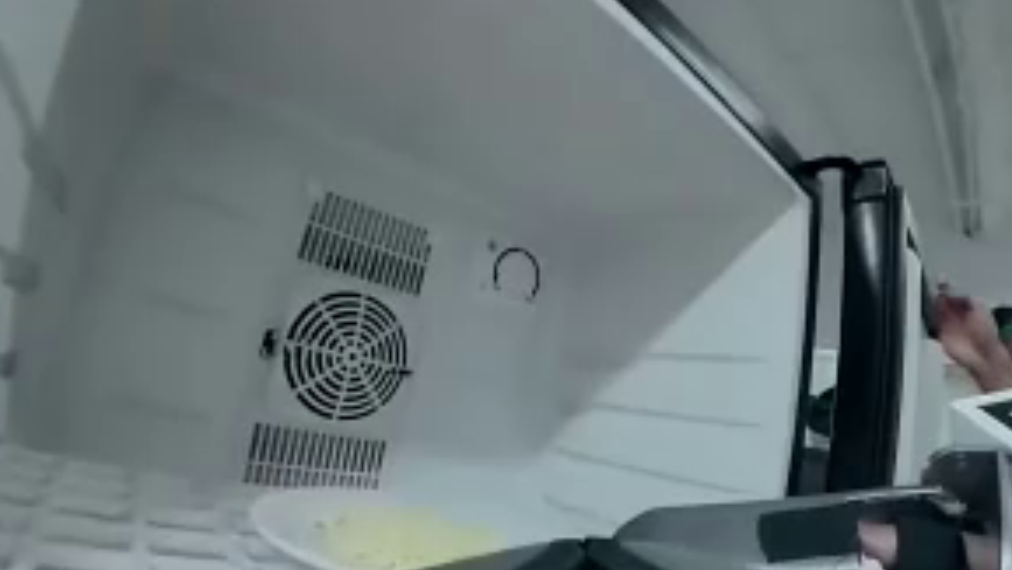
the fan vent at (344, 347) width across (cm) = 7.9
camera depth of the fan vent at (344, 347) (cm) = 30.9
